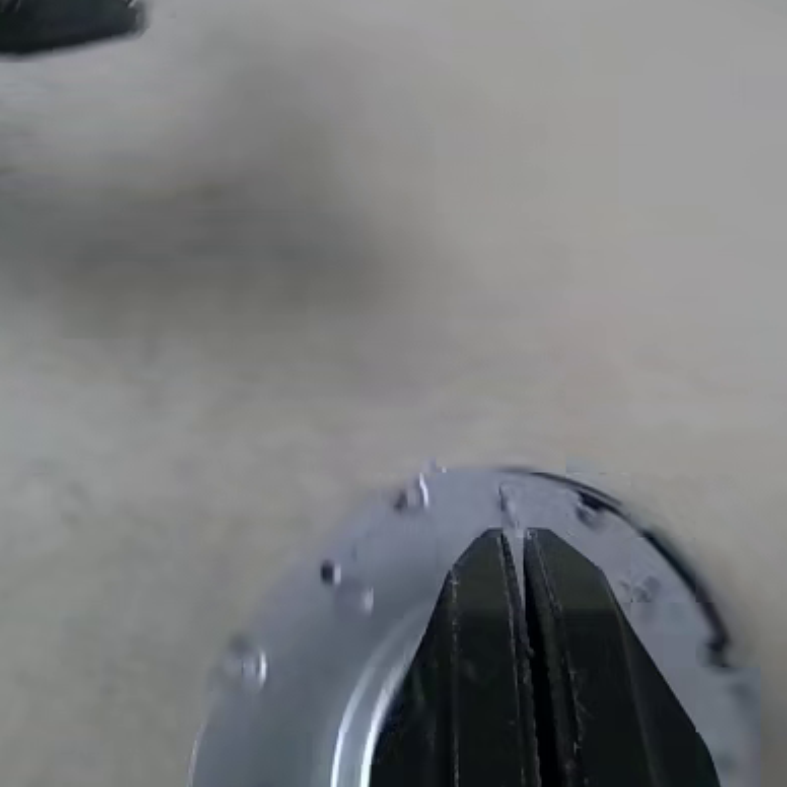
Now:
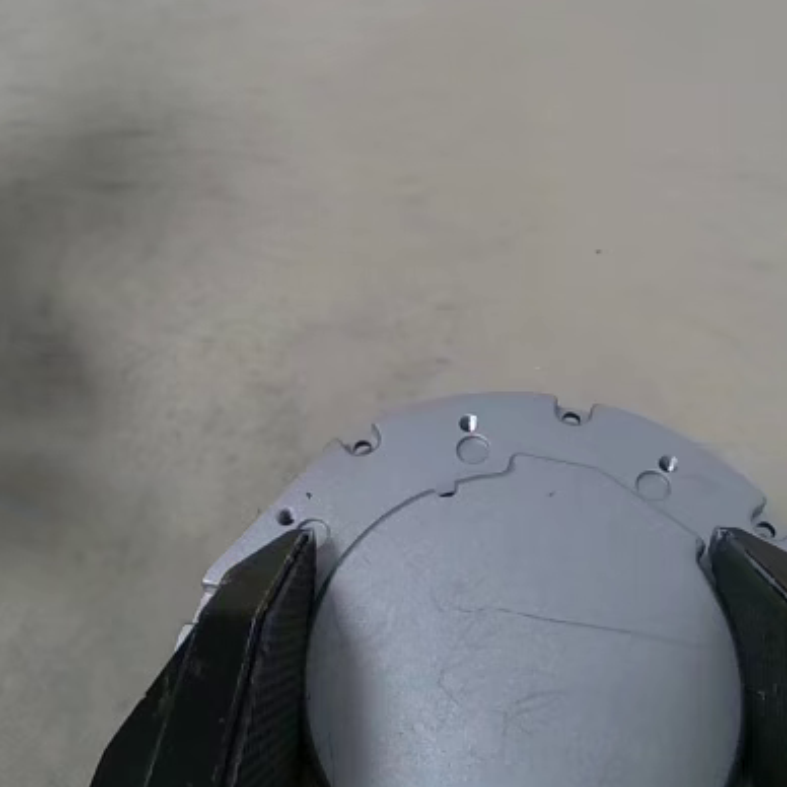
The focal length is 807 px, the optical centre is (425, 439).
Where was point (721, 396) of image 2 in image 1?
[751, 522]
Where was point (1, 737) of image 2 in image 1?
[113, 777]
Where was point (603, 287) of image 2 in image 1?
[657, 395]
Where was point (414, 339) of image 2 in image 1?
[478, 434]
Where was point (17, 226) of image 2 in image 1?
[126, 279]
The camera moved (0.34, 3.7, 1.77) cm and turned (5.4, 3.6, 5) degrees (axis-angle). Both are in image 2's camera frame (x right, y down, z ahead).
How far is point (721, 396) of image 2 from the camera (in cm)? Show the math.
Same point in image 1: (751, 522)
Lens distortion: small
Without the rotation = (751, 522) rotated by (-5.4, -3.6, -5) degrees = (706, 570)
Disparity in y = 570 − 396 = 174 px
Pixels from centre = 570 − 439 = 131 px
Depth = (focal length × move down − pixels from centre × move ahead) ÷ disparity = (807 × 3.7 − 131 × 1.77) ÷ 174 = (2985.9 − 231.87) ÷ 174 = 2754.03 ÷ 174 = 15.8 cm
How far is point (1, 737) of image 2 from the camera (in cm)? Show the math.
Same point in image 1: (113, 777)
Lens distortion: small
Without the rotation = (113, 777) rotated by (-5.4, -3.6, -5) degrees = (73, 912)
Disparity in y = 912 − 737 = 175 px
Pixels from centre = 912 − 439 = 473 px
Depth = (focal length × move down − pixels from centre × move ahead) ÷ disparity = (807 × 3.7 − 473 × 1.77) ÷ 175 = (2985.9 − 837.21) ÷ 175 = 2148.69 ÷ 175 = 12.3 cm
